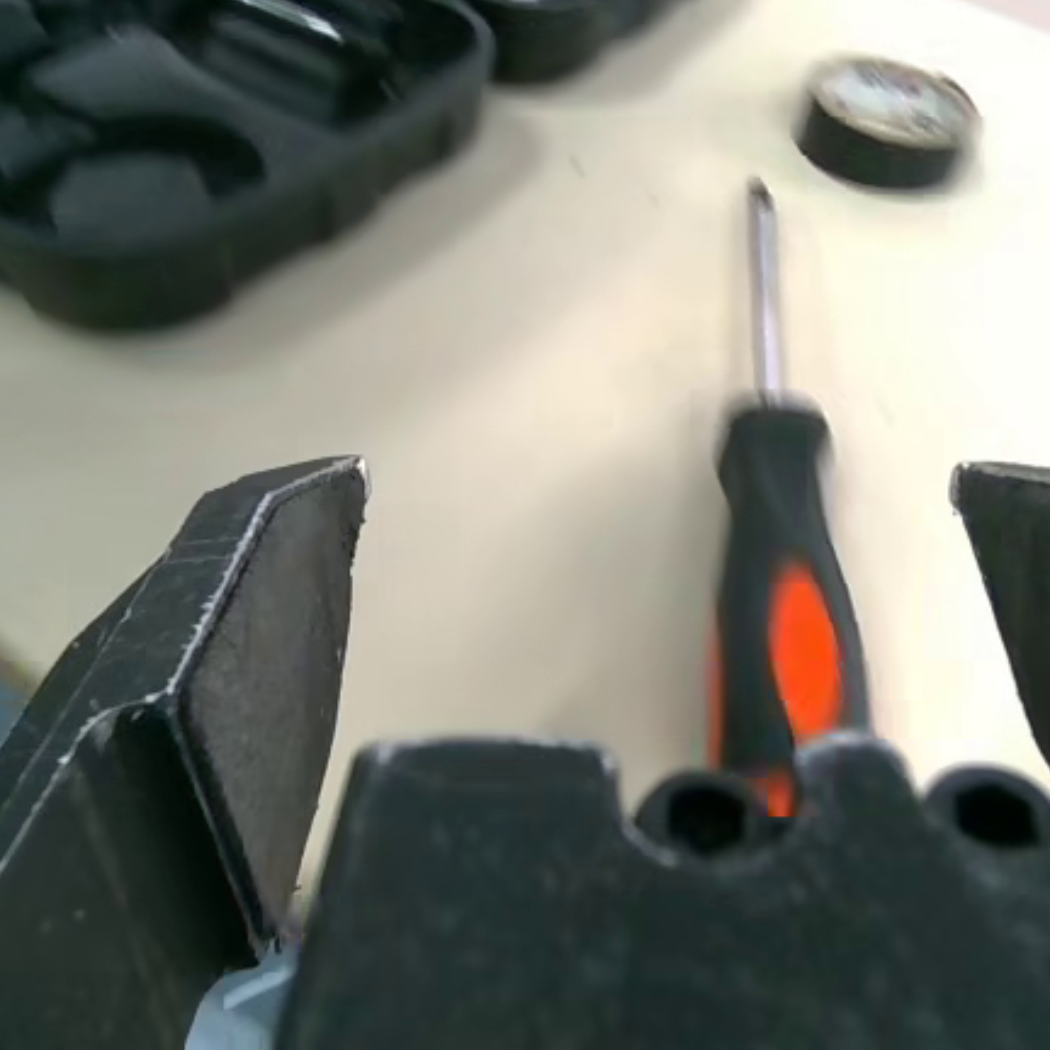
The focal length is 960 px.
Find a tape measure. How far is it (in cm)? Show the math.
Position in the image: (885, 125)
Endpoints: (808, 106), (970, 146)
Size in the image = √((970 - 808)² + (146 - 106)²) = 167 px
Actual size ≈ 4.9 cm
Depth = focal length · actual size / size in the image = 960 · 4.9 / 167 = 28.2 cm
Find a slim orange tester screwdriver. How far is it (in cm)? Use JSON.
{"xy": [788, 667], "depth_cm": 15.3}
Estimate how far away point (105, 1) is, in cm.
26.3
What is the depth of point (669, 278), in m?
0.233
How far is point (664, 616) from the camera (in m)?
0.168
